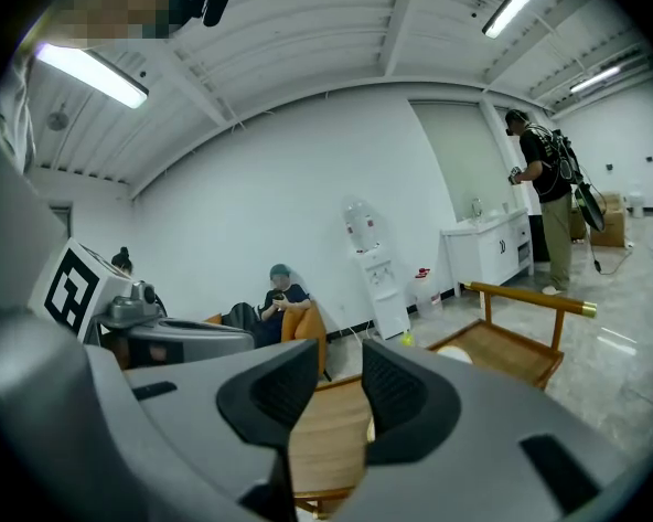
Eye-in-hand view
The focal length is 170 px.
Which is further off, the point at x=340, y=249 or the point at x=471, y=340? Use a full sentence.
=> Seen from the camera, of the point at x=340, y=249 and the point at x=471, y=340 the further one is the point at x=340, y=249.
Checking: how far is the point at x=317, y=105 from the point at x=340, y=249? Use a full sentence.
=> The point at x=317, y=105 and the point at x=340, y=249 sit about 1.71 meters from each other.
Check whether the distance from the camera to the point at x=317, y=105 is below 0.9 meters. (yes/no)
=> No.
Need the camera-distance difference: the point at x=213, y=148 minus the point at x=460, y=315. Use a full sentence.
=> The depth gap between the point at x=460, y=315 and the farther point at x=213, y=148 is 0.30 meters.
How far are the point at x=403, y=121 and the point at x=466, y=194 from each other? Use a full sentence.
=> The real-world distance between the point at x=403, y=121 and the point at x=466, y=194 is approximately 1.18 meters.
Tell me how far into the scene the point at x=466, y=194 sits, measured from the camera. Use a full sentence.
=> The camera sees the point at x=466, y=194 at a depth of 1.57 meters.
